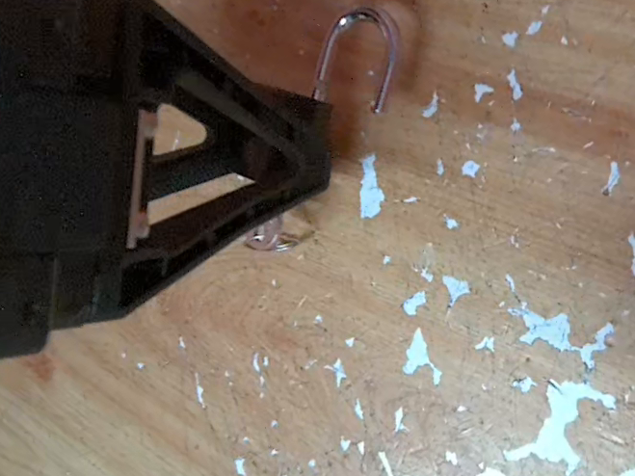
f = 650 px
Is it the case that point x=519, y=467 is closer to the camera than point x=302, y=333? Answer: Yes
Estimate the real-world distance between point x=12, y=383 and point x=626, y=148. Answer: Looks like 11.1 inches.
How far away from the viewer does point x=480, y=462 sit? Answer: It's roughly 7.5 inches from the lens.
Which sits closer to the camera, point x=400, y=353 or point x=12, y=383, in this frame? Answer: Point x=400, y=353 is closer.
does point x=319, y=334 exceed 20 inches in distance from the camera Answer: No
